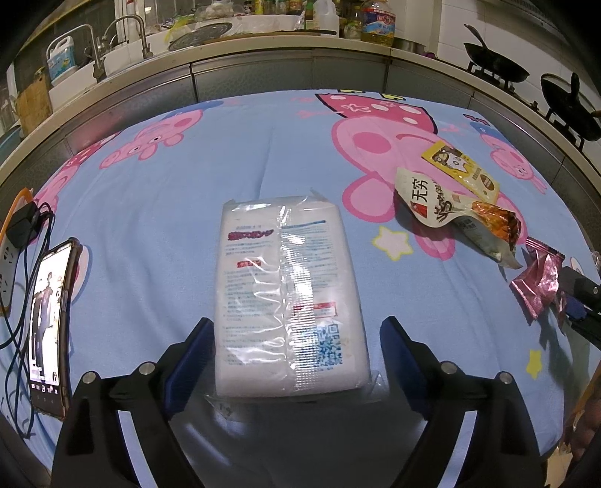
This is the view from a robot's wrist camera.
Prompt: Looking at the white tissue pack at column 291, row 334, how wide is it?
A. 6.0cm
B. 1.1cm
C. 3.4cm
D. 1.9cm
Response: A

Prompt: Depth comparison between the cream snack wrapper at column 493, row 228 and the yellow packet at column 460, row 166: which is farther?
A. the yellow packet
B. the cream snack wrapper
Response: A

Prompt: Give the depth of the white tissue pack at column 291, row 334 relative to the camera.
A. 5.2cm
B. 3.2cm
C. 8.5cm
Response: C

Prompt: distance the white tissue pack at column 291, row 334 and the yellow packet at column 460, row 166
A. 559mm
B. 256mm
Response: B

